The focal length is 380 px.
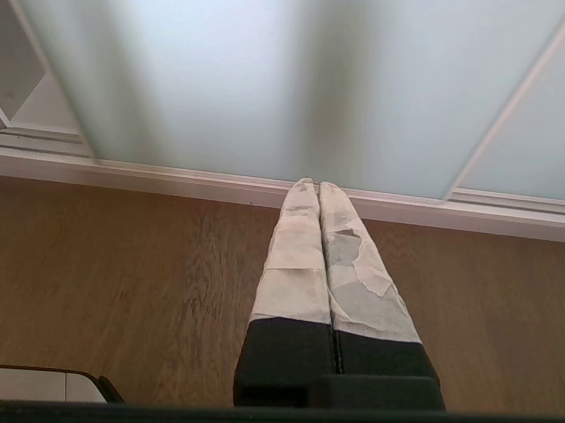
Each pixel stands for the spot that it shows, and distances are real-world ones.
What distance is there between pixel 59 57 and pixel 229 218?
1.471ft

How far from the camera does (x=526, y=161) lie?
73.8 centimetres

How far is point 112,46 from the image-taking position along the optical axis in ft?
2.01

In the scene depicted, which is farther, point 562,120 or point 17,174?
point 17,174

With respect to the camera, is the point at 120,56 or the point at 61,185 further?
the point at 61,185

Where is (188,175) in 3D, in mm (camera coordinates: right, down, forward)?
(-211, -79, 846)

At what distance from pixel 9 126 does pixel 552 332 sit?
1310 millimetres

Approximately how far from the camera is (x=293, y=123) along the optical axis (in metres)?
0.71

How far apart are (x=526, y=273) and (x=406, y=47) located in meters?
0.61

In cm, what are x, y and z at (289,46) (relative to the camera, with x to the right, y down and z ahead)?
(1.1, -25.5, 58.2)

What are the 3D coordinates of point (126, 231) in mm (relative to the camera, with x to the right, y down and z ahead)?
(-346, 45, 837)

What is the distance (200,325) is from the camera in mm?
737

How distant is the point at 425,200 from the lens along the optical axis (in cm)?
85.1

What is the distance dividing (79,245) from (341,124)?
60.4cm

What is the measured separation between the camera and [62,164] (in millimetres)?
851

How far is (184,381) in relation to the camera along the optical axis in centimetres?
68.0

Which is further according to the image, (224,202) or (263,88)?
(224,202)

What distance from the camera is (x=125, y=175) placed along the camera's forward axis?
2.822ft

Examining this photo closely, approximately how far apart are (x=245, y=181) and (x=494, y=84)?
1.658ft

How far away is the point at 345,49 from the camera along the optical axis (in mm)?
576

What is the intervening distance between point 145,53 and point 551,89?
0.66 m
